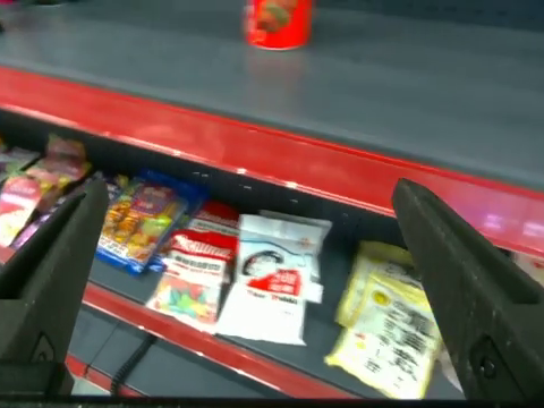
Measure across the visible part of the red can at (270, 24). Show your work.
True span ≈ 6.4 cm
Endpoints: (246, 24), (309, 24)
Span in pixels = 309 - 246 = 63 px
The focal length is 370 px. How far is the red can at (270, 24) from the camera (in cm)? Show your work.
Depth = focal length · true span / span in pixels = 370 · 6.4 / 63 = 37.6 cm
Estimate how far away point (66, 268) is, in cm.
9.2
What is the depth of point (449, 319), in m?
0.09
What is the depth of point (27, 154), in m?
0.96
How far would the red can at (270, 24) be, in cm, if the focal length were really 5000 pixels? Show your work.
Depth = focal length · true span / span in pixels = 5000 · 6.4 / 63 = 507.9 cm
